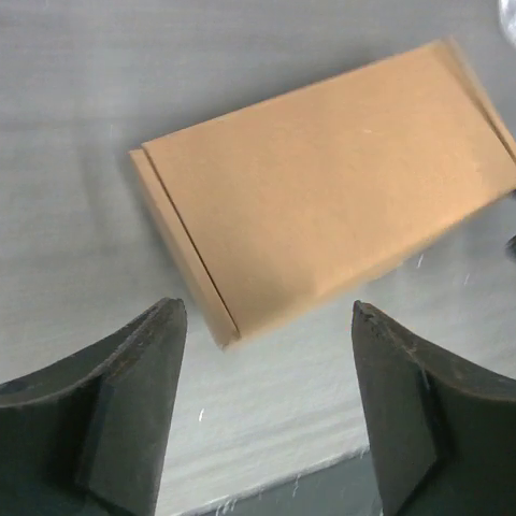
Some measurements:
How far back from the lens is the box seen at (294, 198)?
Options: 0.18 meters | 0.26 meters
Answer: 0.18 meters
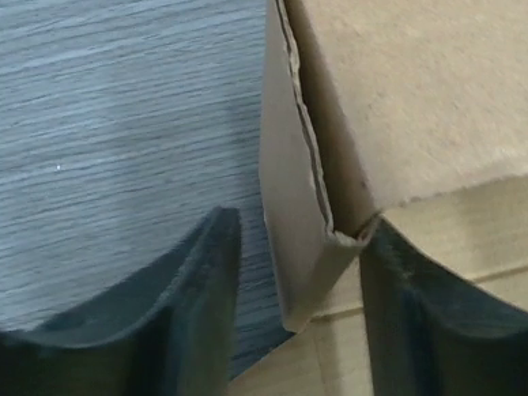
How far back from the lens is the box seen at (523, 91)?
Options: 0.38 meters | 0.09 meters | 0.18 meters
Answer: 0.09 meters
